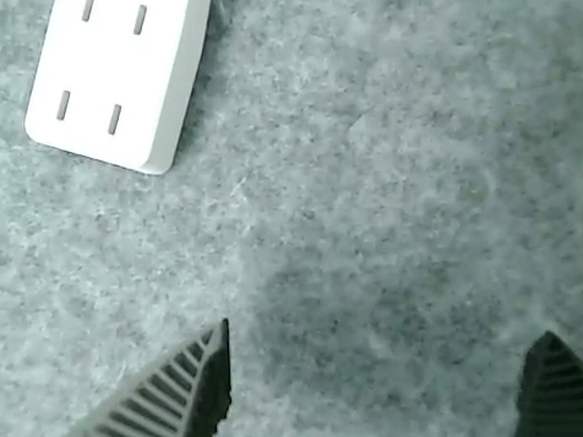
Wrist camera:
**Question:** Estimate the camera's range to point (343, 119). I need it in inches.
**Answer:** 5.8 in

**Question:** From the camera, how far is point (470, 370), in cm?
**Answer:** 14.5 cm

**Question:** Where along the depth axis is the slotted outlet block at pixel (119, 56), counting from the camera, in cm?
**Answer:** 14.0 cm

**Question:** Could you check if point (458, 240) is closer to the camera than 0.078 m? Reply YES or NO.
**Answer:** NO

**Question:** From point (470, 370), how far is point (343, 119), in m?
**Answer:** 0.073 m

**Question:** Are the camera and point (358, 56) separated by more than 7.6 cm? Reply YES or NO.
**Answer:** YES

